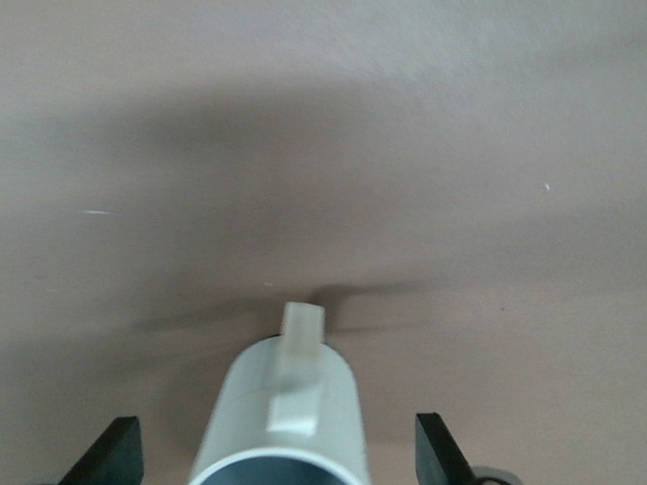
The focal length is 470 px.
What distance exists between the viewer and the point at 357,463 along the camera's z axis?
0.194 metres

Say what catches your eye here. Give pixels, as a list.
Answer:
- cup (284,455)

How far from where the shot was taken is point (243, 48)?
0.735ft

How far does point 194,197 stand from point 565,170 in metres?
0.191

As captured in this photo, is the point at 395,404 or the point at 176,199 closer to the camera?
the point at 176,199

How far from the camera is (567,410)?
0.930ft

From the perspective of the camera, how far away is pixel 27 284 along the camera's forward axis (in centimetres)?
26.2

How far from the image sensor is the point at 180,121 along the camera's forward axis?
234 millimetres

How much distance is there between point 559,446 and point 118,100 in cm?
32.5

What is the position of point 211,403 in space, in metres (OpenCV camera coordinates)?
(-0.069, 0.100, 0.284)

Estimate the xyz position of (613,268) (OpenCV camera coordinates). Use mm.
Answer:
(158, 14, 256)

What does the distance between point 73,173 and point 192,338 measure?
0.367 ft

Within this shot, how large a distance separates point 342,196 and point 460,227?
6.5cm

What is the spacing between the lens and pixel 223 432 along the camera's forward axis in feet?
0.642

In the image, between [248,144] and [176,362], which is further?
[176,362]

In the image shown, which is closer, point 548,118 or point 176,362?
point 548,118

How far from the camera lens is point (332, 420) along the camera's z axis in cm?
20.6

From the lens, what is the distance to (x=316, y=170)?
0.241 m
